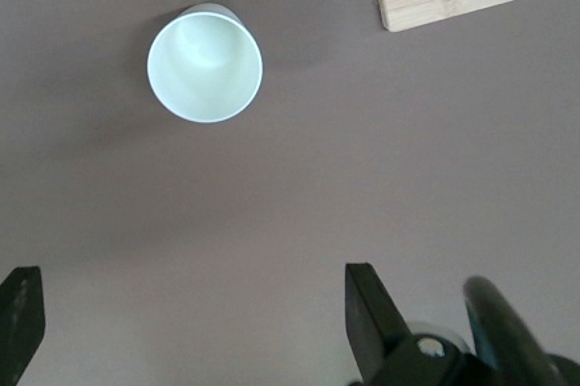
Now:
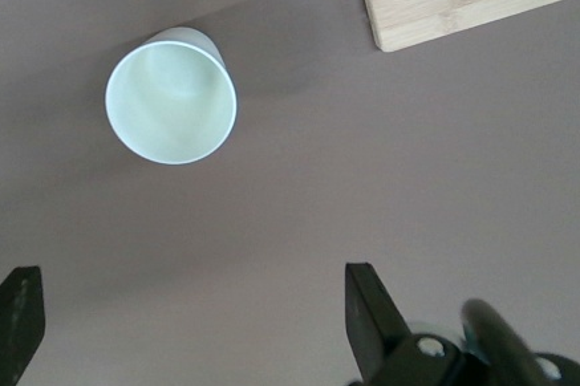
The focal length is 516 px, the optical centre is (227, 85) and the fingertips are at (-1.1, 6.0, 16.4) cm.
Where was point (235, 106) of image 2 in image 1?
[261, 73]
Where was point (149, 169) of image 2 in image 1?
[176, 130]
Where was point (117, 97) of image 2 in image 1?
[157, 62]
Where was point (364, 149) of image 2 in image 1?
[369, 120]
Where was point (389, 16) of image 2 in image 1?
out of view
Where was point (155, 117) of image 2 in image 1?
[188, 81]
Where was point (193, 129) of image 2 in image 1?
[221, 93]
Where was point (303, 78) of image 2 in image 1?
[318, 53]
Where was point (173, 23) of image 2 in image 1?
out of view
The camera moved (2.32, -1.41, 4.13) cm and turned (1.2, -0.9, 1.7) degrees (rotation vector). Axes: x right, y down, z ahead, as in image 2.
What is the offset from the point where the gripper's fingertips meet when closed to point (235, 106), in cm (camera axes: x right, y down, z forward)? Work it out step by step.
In image 1: (261, 73)
Lens distortion: small
With the camera's turn undone = (261, 73) rotated by (-1.2, 0.9, -1.7) degrees = (269, 83)
Parallax in x = 269 - 235 = 34 px
Pixels from centre = 269 - 227 = 42 px
Depth = (focal length × move right - pixels from centre × move ahead) / parallax = (516 × 2.32 - 42 × 4.13) / 34 = (1197.12 - 173.46) / 34 = 1023.66 / 34 = 30.1 cm
Right of the camera = (x - centre x) × depth / focal length = (235 - 227) × 30.1 / 516 = 0.5 cm
Down from the camera = (y - centre y) × depth / focal length = (106 - 85) × 30.1 / 516 = 1.2 cm
From the fingertips = (right, down, depth) - fingertips = (0.5, 1.2, 30.1) - (-1.1, 6.0, 16.4) = (1.6, -4.8, 13.7) cm
Between the fingers? no
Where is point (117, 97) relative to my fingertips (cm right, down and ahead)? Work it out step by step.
In image 1: (157, 62)
Lens distortion: small
With the camera's turn undone = (157, 62) rotated by (-1.2, 0.9, -1.7) degrees = (165, 75)
Parallax in x = 165 - 117 = 48 px
Pixels from centre = 165 - 227 = -62 px
Depth = (focal length × move right - pixels from centre × move ahead) / parallax = (516 × 2.32 - (-62) × 4.13) / 48 = (1197.12 - (-256.06)) / 48 = 1453.18 / 48 = 30.3 cm
Right of the camera = (x - centre x) × depth / focal length = (117 - 227) × 30.3 / 516 = -6.5 cm
Down from the camera = (y - centre y) × depth / focal length = (97 - 85) × 30.3 / 516 = 0.7 cm
From the fingertips = (right, down, depth) - fingertips = (-6.5, 0.7, 30.3) - (-1.1, 6.0, 16.4) = (-5.4, -5.3, 13.9) cm
Between the fingers? no
